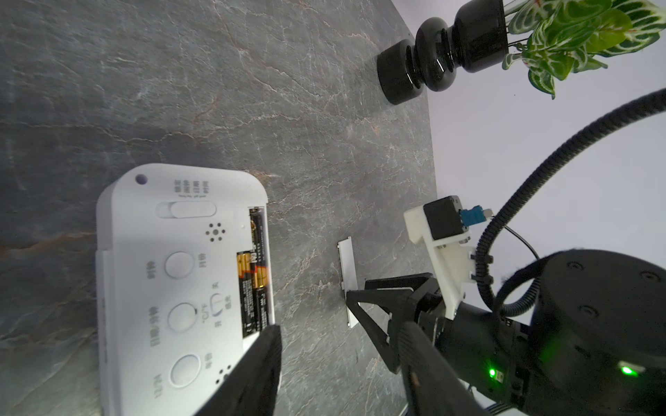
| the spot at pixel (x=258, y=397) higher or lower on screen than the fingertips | Lower |
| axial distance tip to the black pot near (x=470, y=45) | 32.7 centimetres |
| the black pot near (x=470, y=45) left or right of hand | Right |
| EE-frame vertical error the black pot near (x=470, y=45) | 12.7 centimetres up |
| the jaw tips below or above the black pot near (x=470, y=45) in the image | Below |
